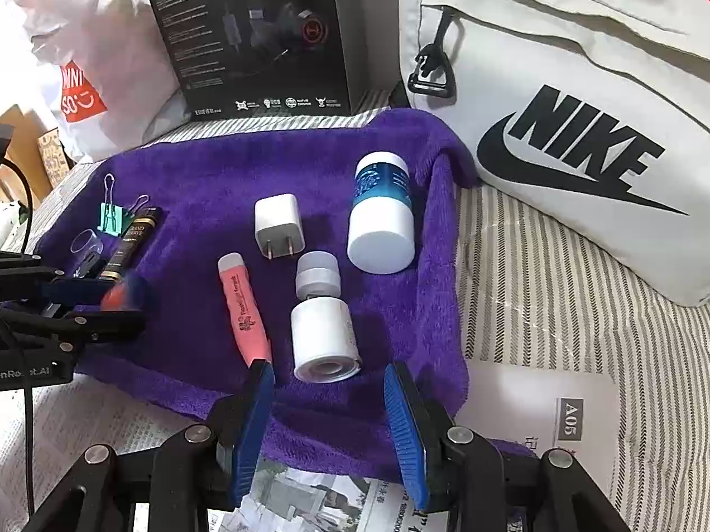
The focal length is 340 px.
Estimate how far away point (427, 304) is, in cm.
15.1
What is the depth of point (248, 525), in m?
0.126
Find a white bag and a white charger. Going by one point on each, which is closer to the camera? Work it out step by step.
White bag: pixel (109, 85), depth ~ 28.4 cm
White charger: pixel (277, 226), depth ~ 19.5 cm
Depths: 19.5 < 28.4
Closer to the camera: white charger
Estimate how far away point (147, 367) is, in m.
0.178
